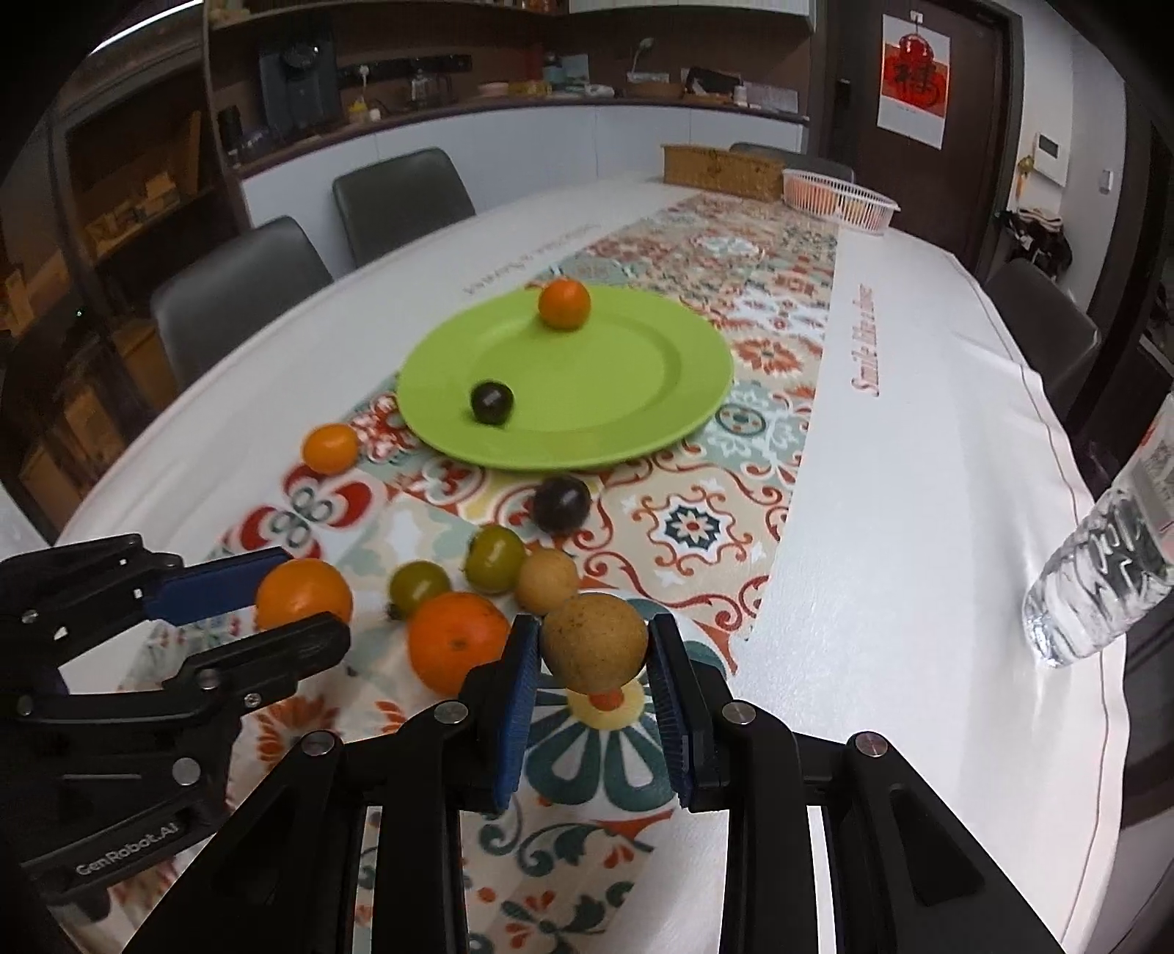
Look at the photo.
How wide is the tan round fruit at 596,637 from the gripper's point of view? Answer in inches. Return JSON.
Answer:
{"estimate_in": 1.1}
what is distance of the small orange fruit at 564,303 to the camera
Answer in inches. Return JSON.
Answer:
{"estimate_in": 12.2}
What's the z-distance of the tan round fruit at 596,637 from the camera? Answer in inches. Return JSON.
Answer:
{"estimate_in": 4.2}
